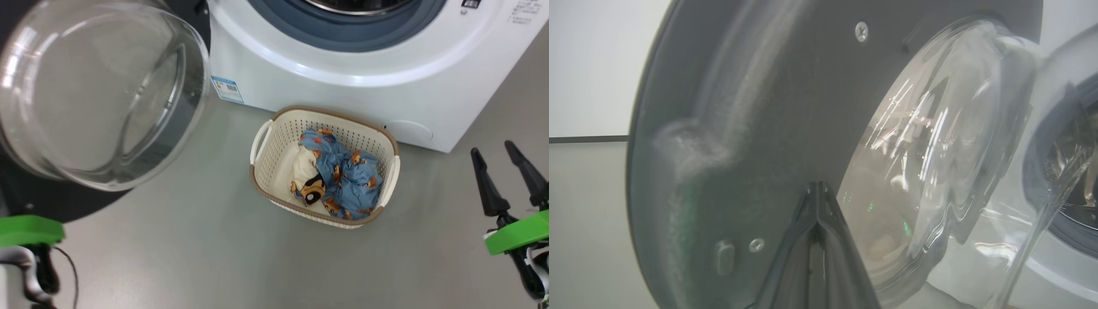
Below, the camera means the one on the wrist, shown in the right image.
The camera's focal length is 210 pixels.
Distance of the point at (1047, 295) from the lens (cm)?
Maybe 40.5cm.
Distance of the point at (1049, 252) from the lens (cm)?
Maybe 38.3cm.
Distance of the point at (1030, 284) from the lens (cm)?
Maybe 42.4cm.
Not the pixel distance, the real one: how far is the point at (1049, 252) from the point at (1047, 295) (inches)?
Estimated: 4.2in.
